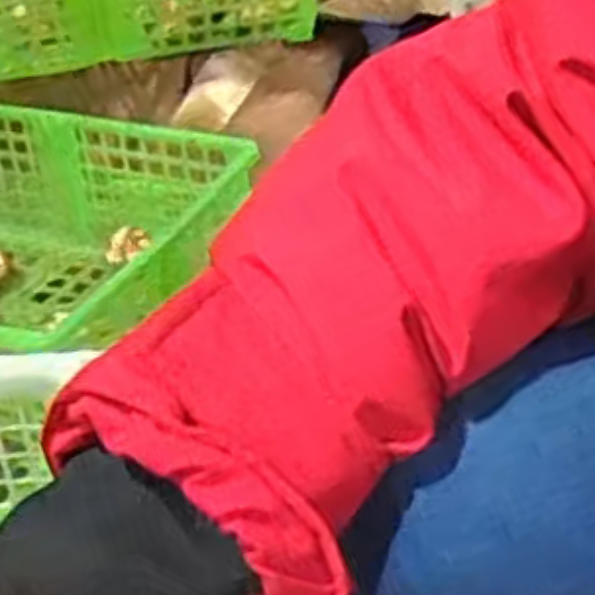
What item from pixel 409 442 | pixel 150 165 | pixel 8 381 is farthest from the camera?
pixel 150 165

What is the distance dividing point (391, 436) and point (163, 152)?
17.27 inches

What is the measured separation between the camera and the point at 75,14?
78.7 centimetres

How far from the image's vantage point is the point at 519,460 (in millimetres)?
357

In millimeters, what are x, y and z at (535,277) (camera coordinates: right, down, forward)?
(71, -6, 351)

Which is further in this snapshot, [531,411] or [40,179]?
[40,179]

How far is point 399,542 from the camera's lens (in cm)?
36.6

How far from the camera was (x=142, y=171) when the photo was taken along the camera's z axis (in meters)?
0.771

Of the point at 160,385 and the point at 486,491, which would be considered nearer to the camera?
the point at 160,385

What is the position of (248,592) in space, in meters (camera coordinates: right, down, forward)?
(-0.013, 0.080, 0.327)

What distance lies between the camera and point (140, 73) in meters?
0.836

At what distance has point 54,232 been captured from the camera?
2.758 ft

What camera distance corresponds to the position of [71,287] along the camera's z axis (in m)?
0.794

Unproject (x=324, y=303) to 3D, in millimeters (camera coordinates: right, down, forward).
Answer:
(8, 2, 341)

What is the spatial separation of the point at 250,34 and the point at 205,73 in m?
0.050

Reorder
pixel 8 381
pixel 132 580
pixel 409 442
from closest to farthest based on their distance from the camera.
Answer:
pixel 132 580 → pixel 409 442 → pixel 8 381

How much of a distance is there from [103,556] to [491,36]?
195 millimetres

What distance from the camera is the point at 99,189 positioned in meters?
0.798

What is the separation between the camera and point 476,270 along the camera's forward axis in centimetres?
34.4

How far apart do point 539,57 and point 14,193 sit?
0.570m

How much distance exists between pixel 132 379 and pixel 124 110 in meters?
0.575

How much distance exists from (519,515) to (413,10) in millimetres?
753

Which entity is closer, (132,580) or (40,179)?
(132,580)
